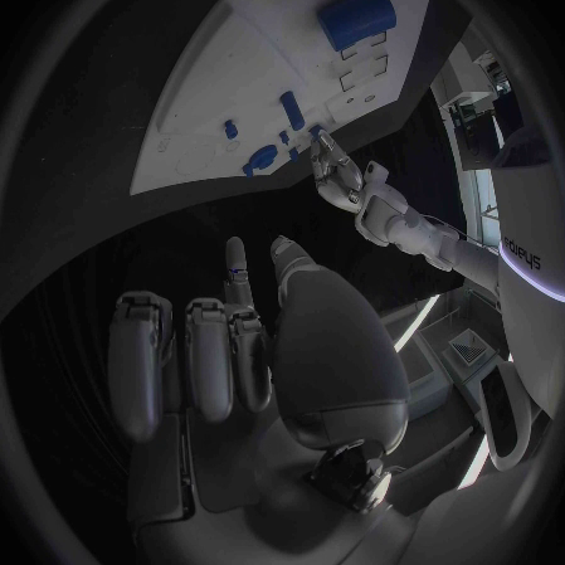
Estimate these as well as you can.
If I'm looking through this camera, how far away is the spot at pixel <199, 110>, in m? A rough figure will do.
0.11 meters.
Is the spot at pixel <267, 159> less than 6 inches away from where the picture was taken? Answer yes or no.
No.
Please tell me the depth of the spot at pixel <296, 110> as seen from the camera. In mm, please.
157 millimeters.
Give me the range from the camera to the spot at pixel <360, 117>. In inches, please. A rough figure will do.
13 inches.
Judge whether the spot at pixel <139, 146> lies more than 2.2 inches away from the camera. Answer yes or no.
Yes.
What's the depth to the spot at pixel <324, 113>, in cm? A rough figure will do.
24 centimeters.
